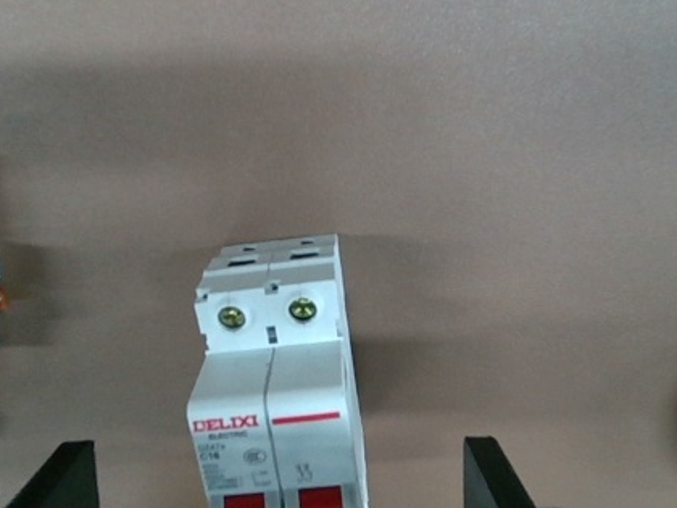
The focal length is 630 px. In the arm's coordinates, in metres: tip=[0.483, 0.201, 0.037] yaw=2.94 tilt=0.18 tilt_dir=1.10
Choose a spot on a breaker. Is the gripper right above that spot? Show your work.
Breaker: pixel (278, 408)
Where the gripper would land: (280, 450)
Gap right in the picture ≈ 0.003 m
Gap up in the picture ≈ 0.026 m
Picture right, in the arm's axes = (cos(yaw), sin(yaw)) = (cos(2.94), sin(2.94)) = (-0.980, 0.200)
Picture up, in the arm's axes = (-sin(yaw), cos(yaw)) = (-0.200, -0.980)
Move = gap right * picture right + gap up * picture up = 0.003 * (-0.980, 0.200) + 0.026 * (-0.200, -0.980) = (-0.008, -0.025) m
New position = tip + move = (0.483, 0.201) + (-0.008, -0.025) = (0.475, 0.176) m
Distance to move = sqrt((-0.008)^2 + (-0.025)^2) = 0.026 m
Lined up (within 0.02 m)? 0.026 >= 0.02, so no
